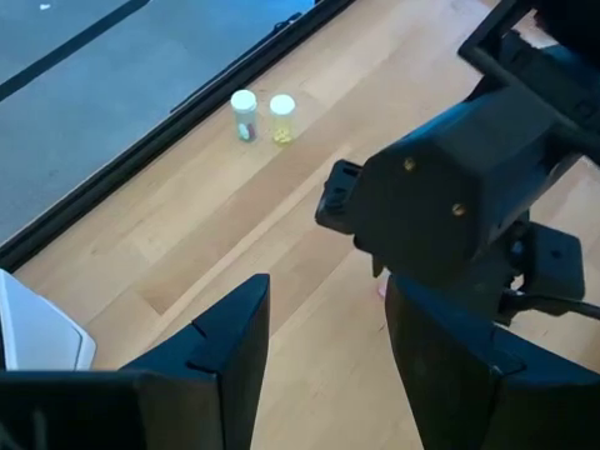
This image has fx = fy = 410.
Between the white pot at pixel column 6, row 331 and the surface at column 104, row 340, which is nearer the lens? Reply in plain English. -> For the surface at column 104, row 340 versus the white pot at pixel column 6, row 331, closer to the camera is the white pot at pixel column 6, row 331.
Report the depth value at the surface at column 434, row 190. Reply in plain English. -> Looking through the camera, the surface at column 434, row 190 is about 14.7 cm away.
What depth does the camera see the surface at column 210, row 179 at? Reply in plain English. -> The z-distance from the camera to the surface at column 210, row 179 is 46.2 cm.
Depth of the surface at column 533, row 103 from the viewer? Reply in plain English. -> The camera sees the surface at column 533, row 103 at a depth of 15.8 cm.
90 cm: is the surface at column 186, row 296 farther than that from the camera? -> no
